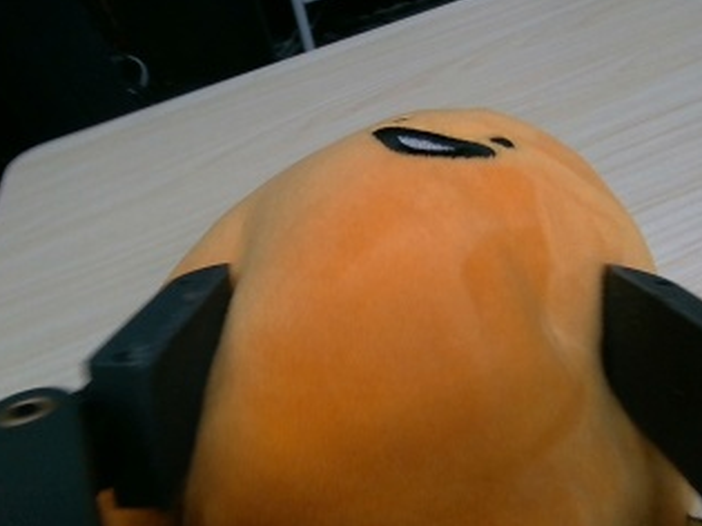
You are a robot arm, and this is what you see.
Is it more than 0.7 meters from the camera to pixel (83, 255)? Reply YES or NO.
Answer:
NO
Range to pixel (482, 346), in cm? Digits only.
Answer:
8
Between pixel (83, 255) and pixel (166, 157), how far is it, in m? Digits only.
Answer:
0.09
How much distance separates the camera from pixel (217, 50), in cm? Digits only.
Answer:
163
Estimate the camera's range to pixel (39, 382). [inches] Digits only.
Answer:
9
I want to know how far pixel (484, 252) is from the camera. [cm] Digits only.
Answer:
8
